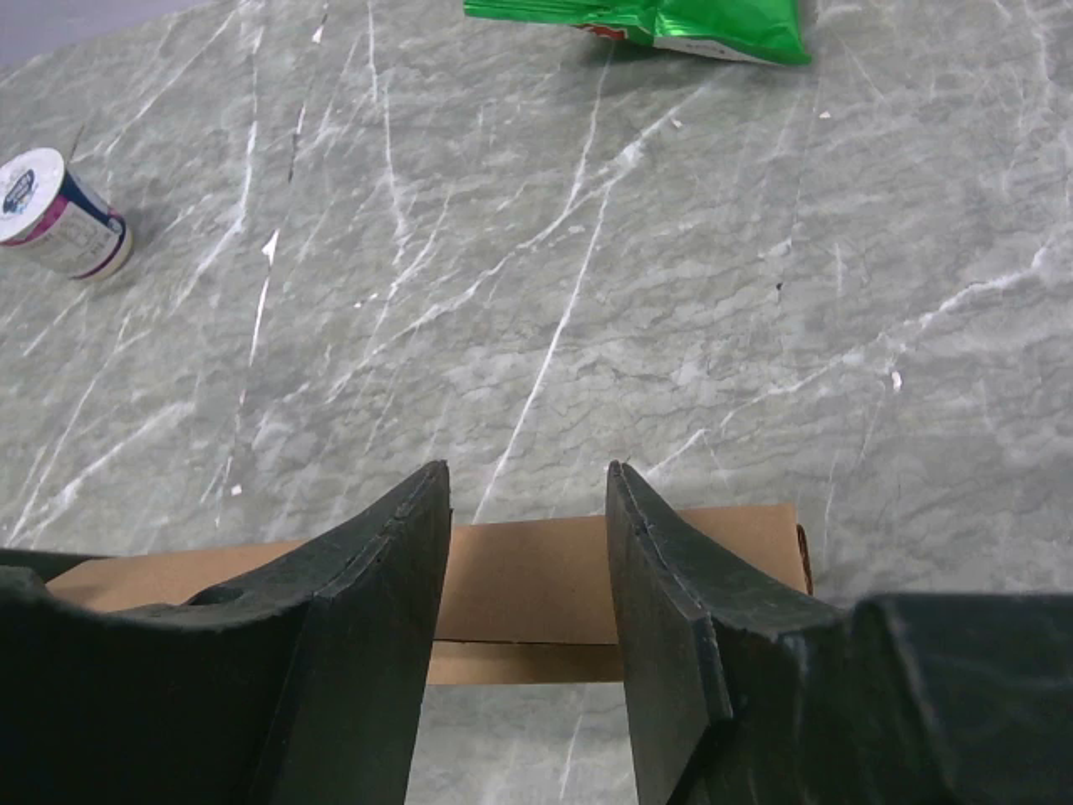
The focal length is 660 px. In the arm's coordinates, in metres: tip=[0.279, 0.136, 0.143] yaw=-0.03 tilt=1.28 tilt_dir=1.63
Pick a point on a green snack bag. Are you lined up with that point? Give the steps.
Green snack bag: at (721, 29)
Spot straight below the gripper: (640, 569)
Gap right in the picture ≈ 0.060 m
Gap up in the picture ≈ 0.265 m
Picture right, in the arm's axes = (cos(yaw), sin(yaw)) = (cos(-0.03), sin(-0.03)) = (1.000, -0.030)
Picture up, in the arm's axes = (-sin(yaw), cos(yaw)) = (0.030, 1.000)
Move = gap right * picture right + gap up * picture up = 0.060 * (1.000, -0.030) + 0.265 * (0.030, 1.000) = (0.068, 0.263) m
New position = tip + move = (0.279, 0.136) + (0.068, 0.263) = (0.347, 0.399) m
Distance to move = sqrt(0.068^2 + 0.263^2) = 0.272 m
Lined up (within 0.02 m)? 0.272 >= 0.02, so no
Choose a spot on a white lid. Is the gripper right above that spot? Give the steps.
White lid: at (31, 180)
Spot straight below the gripper: (640, 569)
Gap right in the picture ≈ -0.363 m
Gap up in the picture ≈ 0.243 m
Picture right, in the arm's axes = (cos(yaw), sin(yaw)) = (cos(-0.03), sin(-0.03)) = (1.000, -0.030)
Picture up, in the arm's axes = (-sin(yaw), cos(yaw)) = (0.030, 1.000)
Move = gap right * picture right + gap up * picture up = -0.363 * (1.000, -0.030) + 0.243 * (0.030, 1.000) = (-0.356, 0.254) m
New position = tip + move = (0.279, 0.136) + (-0.356, 0.254) = (-0.077, 0.390) m
Distance to move = sqrt((-0.356)^2 + 0.254^2) = 0.437 m
Lined up (within 0.02 m)? 0.437 >= 0.02, so no
